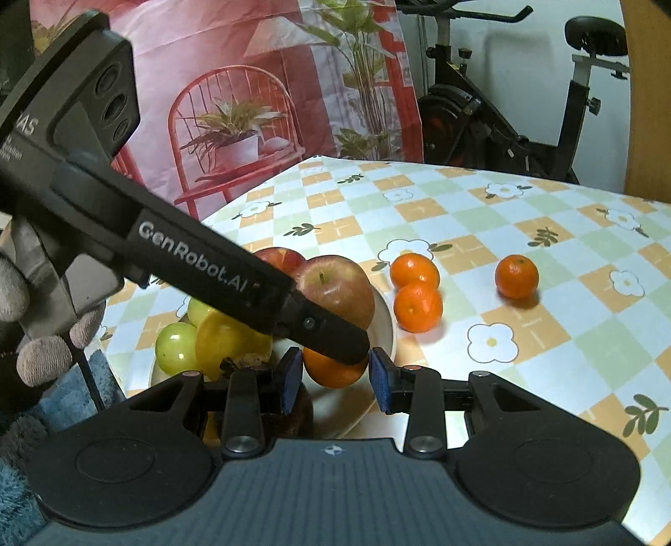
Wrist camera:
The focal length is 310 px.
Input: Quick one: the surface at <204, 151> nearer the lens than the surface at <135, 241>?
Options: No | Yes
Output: No
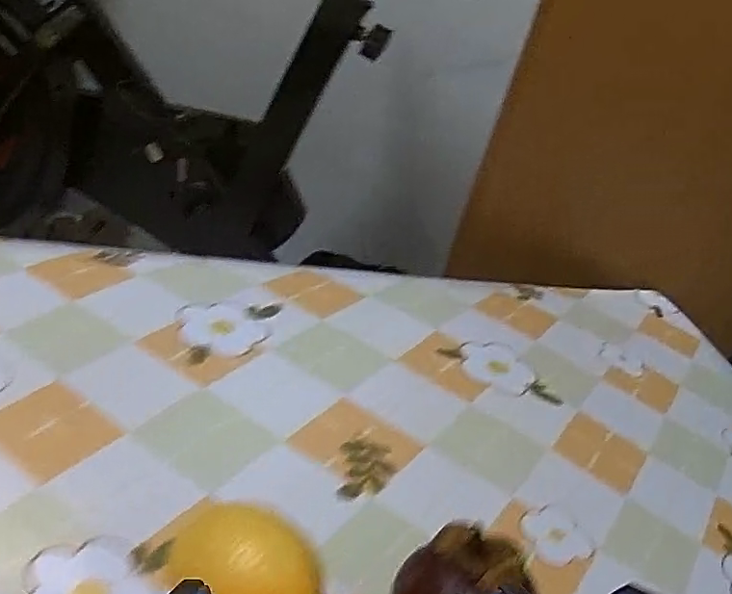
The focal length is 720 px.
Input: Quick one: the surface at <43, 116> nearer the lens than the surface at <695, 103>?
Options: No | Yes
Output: No
